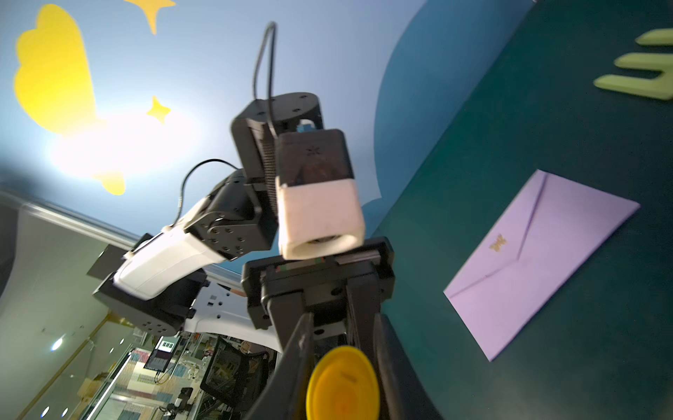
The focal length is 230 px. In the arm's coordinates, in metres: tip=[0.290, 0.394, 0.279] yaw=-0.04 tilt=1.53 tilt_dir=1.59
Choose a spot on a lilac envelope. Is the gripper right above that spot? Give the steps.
Lilac envelope: pixel (559, 219)
Spot straight below the gripper: (349, 331)
Gap right in the image: about 0.081 m
Gap up in the image: about 0.175 m
Image right, in the arm's axes = (cos(yaw), sin(yaw)) = (cos(-0.04), sin(-0.04)) = (0.999, -0.040)
Image up, in the arm's axes = (-sin(yaw), cos(yaw)) = (0.040, 0.999)
Move = gap right * image right + gap up * image up = 0.081 * (0.999, -0.040) + 0.175 * (0.040, 0.999) = (0.088, 0.172) m
Goal = tip + move = (0.290, 0.394) + (0.088, 0.172) = (0.378, 0.566) m
Length of the move = sqrt(0.088^2 + 0.172^2) = 0.193 m
Lined up (within 0.02 m)? 0.193 >= 0.02, so no
